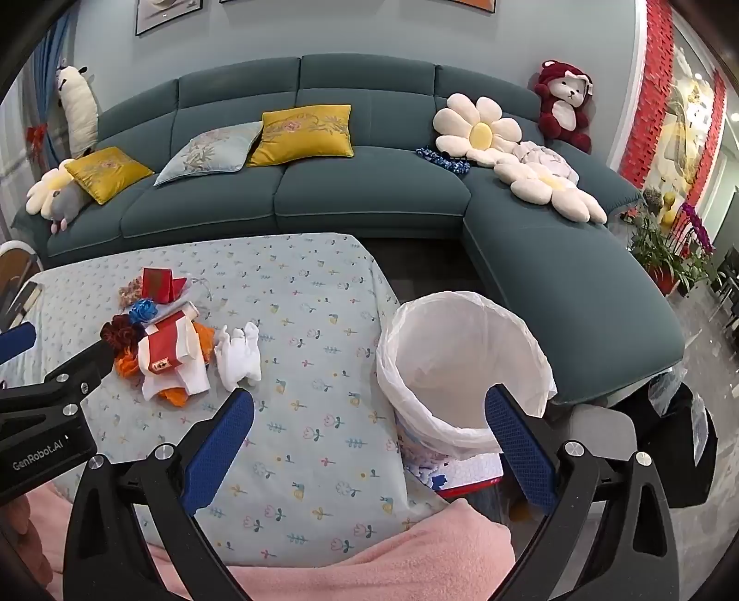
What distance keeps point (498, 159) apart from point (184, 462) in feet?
4.874

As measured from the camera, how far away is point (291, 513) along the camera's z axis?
0.245 m

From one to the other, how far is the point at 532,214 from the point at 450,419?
2.396 ft

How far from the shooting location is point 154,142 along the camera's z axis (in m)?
1.036

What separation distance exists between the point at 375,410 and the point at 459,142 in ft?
4.427

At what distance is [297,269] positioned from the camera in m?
0.510

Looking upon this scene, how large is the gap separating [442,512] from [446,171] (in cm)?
112.6

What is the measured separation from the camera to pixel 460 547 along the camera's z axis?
0.582 ft

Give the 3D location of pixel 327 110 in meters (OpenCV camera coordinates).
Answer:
(-0.198, -0.909, 1.059)

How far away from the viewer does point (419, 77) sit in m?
1.132

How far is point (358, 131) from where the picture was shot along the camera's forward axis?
1191mm

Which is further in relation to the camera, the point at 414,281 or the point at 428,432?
the point at 414,281

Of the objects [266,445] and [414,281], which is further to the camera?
[414,281]

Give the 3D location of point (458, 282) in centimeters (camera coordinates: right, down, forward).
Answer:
(37.8, -12.5, 120.5)

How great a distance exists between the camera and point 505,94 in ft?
3.813

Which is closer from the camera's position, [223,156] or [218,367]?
[218,367]

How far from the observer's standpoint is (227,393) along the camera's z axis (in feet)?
1.098

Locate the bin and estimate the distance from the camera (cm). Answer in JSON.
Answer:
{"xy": [462, 361], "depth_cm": 52.8}
